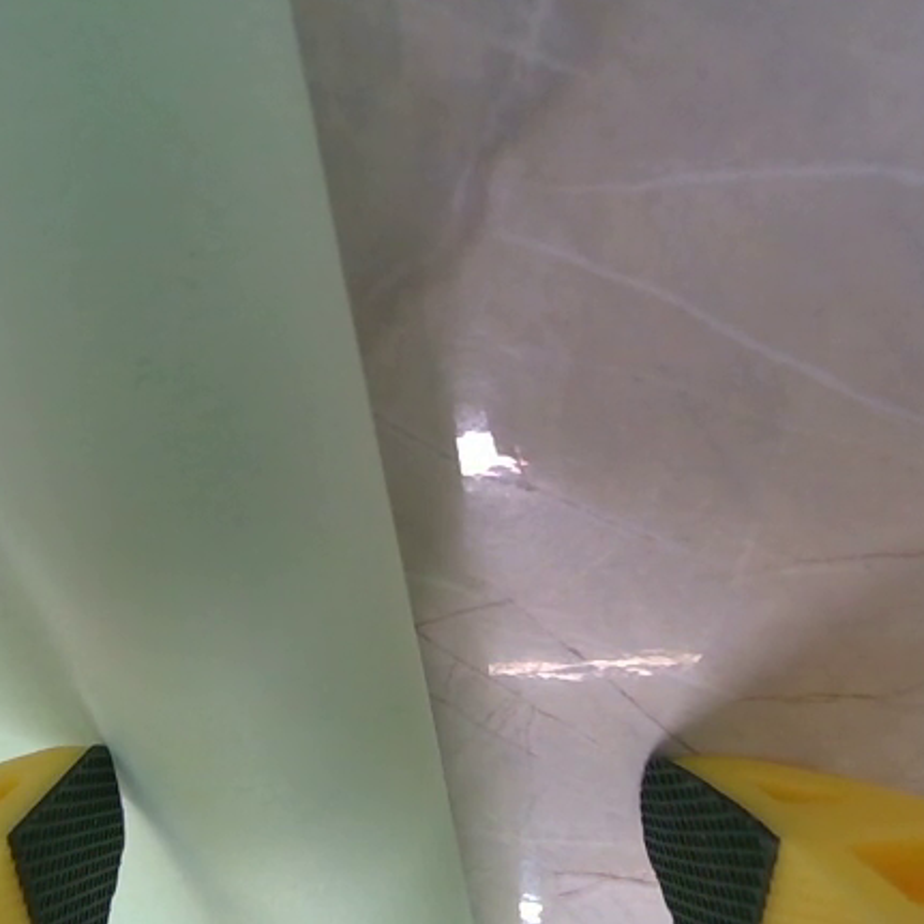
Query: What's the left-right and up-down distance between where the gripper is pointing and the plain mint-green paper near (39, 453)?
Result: 1.3 inches left, then 1.6 inches up
